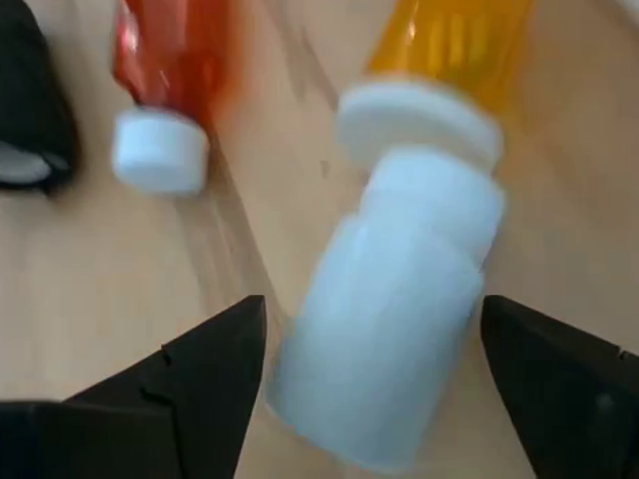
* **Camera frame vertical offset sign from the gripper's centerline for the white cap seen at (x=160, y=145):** up
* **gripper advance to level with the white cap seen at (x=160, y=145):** 47 mm
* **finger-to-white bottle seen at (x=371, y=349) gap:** 16 mm
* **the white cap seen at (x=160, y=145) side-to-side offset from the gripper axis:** 65 mm to the left
